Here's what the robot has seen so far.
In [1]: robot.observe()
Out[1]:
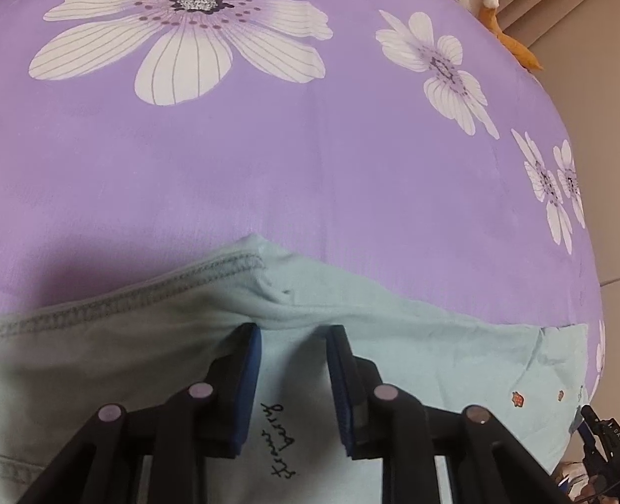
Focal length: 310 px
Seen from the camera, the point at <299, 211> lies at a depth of 14.7 cm.
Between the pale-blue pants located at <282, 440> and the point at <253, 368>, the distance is 3.6 cm.
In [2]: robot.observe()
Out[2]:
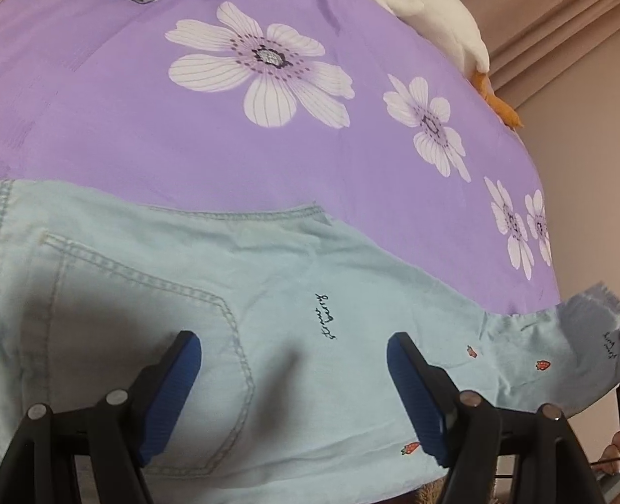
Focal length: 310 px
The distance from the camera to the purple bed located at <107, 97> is 16.8 cm.
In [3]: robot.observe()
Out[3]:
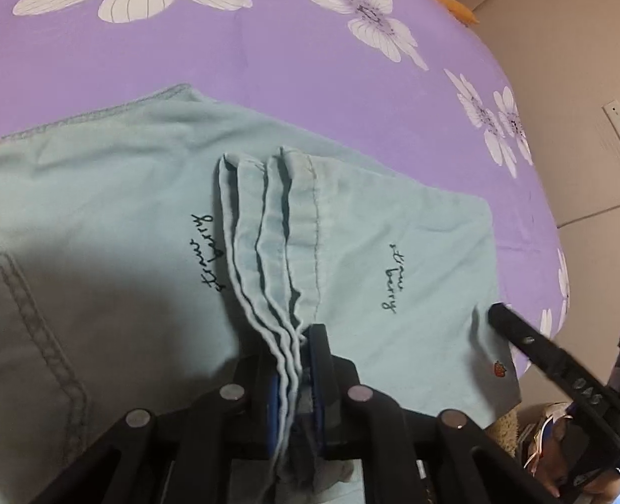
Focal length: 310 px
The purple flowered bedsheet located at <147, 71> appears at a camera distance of 12.6 cm.
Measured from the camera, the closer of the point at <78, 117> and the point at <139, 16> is the point at <78, 117>.
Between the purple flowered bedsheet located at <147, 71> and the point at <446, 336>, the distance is 23.2 cm.
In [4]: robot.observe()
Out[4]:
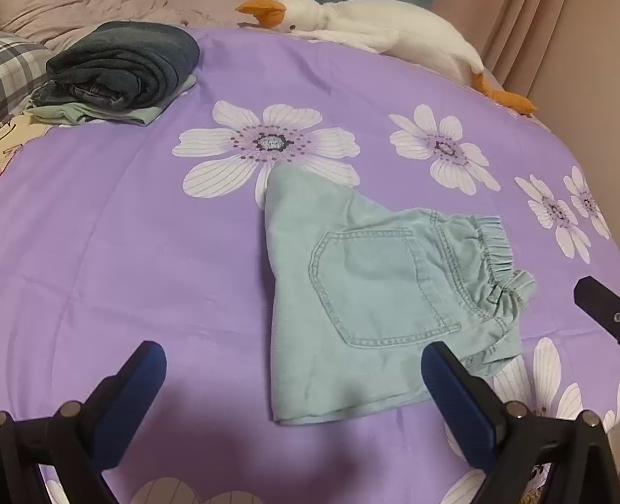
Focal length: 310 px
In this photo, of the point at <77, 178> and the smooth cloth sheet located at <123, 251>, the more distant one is the point at <77, 178>.
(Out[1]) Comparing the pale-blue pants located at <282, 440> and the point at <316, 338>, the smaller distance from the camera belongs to the pale-blue pants located at <282, 440>.
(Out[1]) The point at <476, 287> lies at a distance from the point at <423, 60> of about 30.0 cm.
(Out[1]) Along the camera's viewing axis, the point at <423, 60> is 32.2 cm out.
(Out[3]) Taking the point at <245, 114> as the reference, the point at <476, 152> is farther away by 23.8 cm.
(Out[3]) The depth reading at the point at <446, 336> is 17.1 cm.
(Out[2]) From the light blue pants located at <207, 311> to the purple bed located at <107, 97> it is 17.6 cm.
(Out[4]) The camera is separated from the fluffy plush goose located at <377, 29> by 62.3 cm.
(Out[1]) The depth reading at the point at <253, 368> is 9.5 cm.
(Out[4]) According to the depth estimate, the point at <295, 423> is 16.8 cm from the camera.
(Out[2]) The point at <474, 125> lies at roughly 61.6 cm from the camera.
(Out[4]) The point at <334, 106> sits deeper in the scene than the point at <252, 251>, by 22.8 cm.
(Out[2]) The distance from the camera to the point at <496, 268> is 43.2 cm.
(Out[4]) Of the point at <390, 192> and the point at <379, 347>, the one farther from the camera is the point at <390, 192>.
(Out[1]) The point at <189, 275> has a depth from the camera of 10.2 cm.
